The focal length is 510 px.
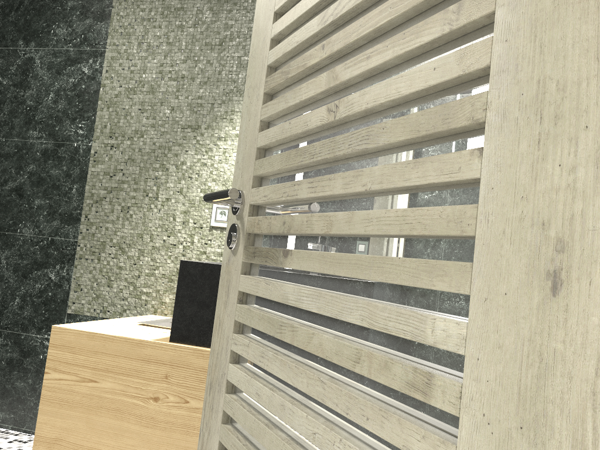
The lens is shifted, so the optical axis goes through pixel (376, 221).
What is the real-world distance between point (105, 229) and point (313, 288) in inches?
93.5

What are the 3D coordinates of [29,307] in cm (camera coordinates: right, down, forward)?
(-195, 48, 288)

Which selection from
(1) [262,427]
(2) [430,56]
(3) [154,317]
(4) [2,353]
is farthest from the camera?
(4) [2,353]

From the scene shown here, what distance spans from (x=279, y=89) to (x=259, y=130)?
0.35 ft

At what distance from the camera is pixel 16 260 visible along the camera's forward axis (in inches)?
116

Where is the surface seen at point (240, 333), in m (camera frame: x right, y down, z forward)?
(-0.31, 0.25, 1.15)

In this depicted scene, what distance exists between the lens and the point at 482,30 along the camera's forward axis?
2.08ft

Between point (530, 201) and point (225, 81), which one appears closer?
point (530, 201)

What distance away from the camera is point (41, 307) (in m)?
2.86

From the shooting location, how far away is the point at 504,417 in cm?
50

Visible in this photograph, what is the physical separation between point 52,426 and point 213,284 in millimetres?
874

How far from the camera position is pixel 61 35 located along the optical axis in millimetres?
3043

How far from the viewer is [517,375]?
50 centimetres

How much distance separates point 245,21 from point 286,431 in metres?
2.44

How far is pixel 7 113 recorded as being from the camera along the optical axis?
3063mm

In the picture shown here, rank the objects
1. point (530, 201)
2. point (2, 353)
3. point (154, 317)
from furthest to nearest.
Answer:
point (2, 353) > point (154, 317) > point (530, 201)

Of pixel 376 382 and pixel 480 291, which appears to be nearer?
pixel 480 291

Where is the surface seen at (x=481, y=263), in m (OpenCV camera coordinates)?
(0.11, 0.05, 0.55)

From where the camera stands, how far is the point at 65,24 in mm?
3043

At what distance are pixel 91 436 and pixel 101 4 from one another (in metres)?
2.40

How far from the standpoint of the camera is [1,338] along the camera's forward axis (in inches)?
114

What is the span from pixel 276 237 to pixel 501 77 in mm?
638

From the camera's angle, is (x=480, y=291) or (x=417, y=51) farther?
(x=417, y=51)
